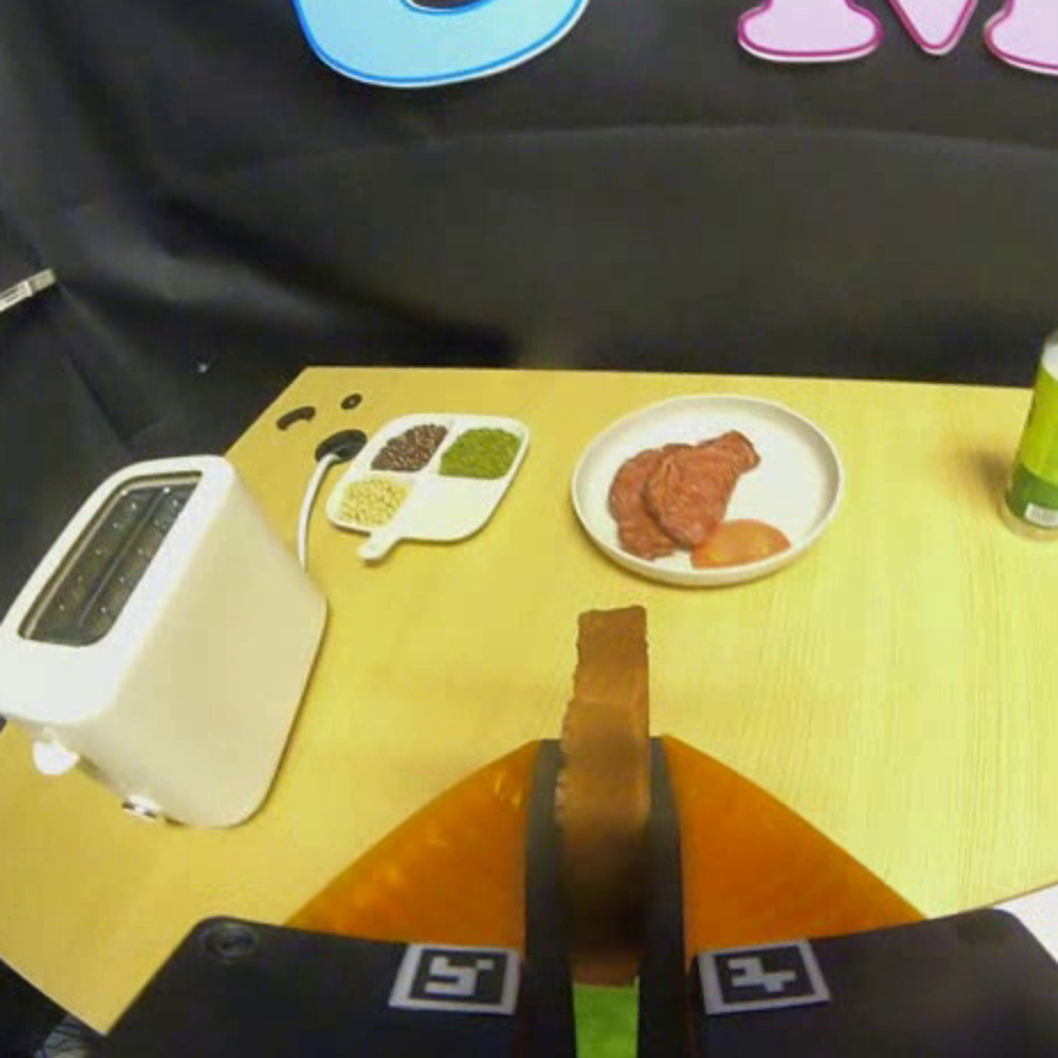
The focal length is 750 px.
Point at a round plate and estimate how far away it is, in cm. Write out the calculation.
Location: (789, 492)
Edges: (572, 490), (842, 490)
Apparent span = 842 - 572 = 270 px
Actual span ≈ 20.6 cm
Distance = focal length * actual span / apparent span = 750 * 20.6 / 270 = 57.2 cm
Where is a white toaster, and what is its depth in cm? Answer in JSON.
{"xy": [149, 652], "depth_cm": 31.6}
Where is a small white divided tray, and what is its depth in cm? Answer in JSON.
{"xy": [444, 510], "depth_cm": 58.6}
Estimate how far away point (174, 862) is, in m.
0.350
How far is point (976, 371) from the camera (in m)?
0.685
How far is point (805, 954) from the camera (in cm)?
6.7
